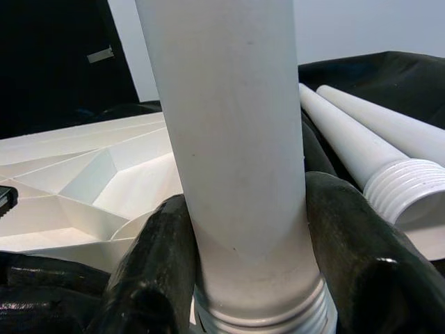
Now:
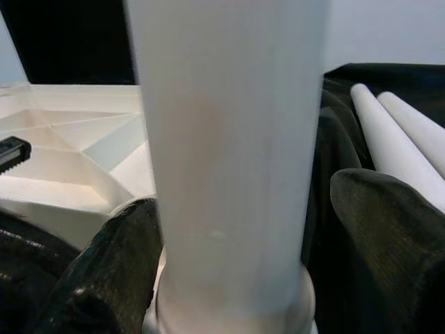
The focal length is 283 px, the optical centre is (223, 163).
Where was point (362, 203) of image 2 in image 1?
on the gripper
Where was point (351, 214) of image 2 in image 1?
on the gripper
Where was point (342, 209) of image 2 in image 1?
on the gripper
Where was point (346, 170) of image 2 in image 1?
on the gripper
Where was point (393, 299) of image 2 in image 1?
on the gripper
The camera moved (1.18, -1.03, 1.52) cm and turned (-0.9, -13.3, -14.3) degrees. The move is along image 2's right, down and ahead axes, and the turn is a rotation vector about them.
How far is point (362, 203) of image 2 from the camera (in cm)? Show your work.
Match in image 1: it moves with the camera, so can't triangulate
Estimated depth ≈ 7.9 cm
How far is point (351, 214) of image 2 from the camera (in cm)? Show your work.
Match in image 1: it moves with the camera, so can't triangulate
Estimated depth ≈ 8.3 cm
